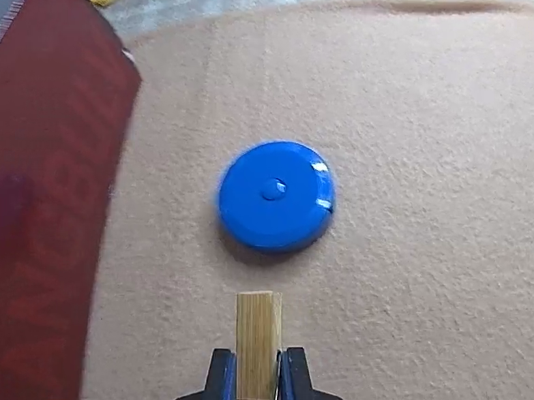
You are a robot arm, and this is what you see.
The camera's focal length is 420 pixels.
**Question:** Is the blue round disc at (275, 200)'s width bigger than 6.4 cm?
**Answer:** Nope

